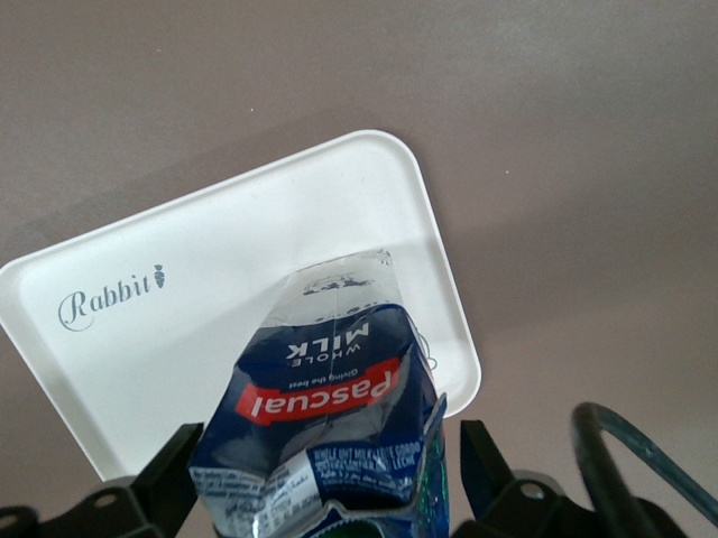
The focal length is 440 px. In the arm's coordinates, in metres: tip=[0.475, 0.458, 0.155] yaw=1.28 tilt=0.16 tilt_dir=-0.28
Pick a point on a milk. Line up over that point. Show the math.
Milk: pixel (336, 416)
Spot straight below the gripper: (343, 296)
Offset right in the image ≈ 0.003 m
Offset up in the image ≈ 0.025 m, ignoring height (the point only appears below the landing spot because of the viewpoint)
Image right, in the arm's axes = (cos(yaw), sin(yaw)) = (cos(1.28), sin(1.28)) = (0.287, 0.958)
Image up, in the arm's axes = (-sin(yaw), cos(yaw)) = (-0.958, 0.287)
Move = offset right · image right + offset up · image up = 0.003 · (0.287, 0.958) + 0.025 · (-0.958, 0.287) = (-0.023, 0.010) m
Target = tip + move = (0.475, 0.458) + (-0.023, 0.010) = (0.452, 0.468) m
Length of the move = √((-0.023)² + 0.010²) = 0.025 m
Lined up before moving (within 0.02 m)? 0.025 ≥ 0.02, so no
